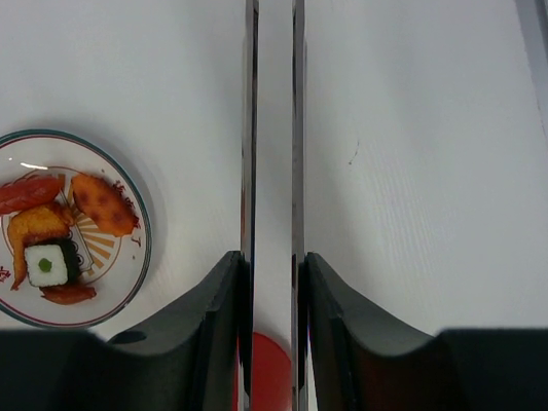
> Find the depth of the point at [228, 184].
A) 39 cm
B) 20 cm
A
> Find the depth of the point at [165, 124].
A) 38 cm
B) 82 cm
A
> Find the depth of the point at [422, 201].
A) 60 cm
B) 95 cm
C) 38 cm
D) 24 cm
C
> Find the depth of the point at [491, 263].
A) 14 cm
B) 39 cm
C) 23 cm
B
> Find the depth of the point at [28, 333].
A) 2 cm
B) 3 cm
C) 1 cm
B
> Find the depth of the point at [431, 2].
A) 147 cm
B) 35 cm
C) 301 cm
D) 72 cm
B
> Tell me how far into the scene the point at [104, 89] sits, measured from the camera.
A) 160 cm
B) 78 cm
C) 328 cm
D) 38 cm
D
